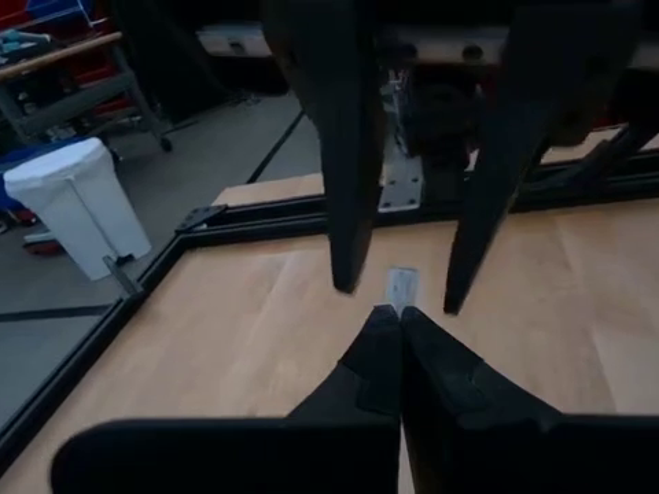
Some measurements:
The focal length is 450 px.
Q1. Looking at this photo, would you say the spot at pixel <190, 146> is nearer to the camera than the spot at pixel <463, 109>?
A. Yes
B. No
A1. B

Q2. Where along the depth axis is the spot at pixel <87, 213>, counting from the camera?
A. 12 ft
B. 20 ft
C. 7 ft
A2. C

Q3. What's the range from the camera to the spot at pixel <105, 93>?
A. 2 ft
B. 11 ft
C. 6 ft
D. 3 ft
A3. B

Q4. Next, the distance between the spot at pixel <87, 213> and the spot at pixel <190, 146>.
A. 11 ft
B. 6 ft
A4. B

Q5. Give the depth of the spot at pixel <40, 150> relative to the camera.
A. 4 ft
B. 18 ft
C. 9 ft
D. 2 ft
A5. C

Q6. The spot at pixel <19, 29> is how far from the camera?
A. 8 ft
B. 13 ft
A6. B

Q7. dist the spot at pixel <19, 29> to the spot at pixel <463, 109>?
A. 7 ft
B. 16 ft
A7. B

